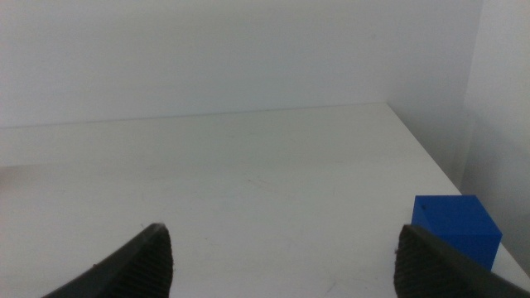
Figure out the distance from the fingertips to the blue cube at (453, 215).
About 9.0 inches.
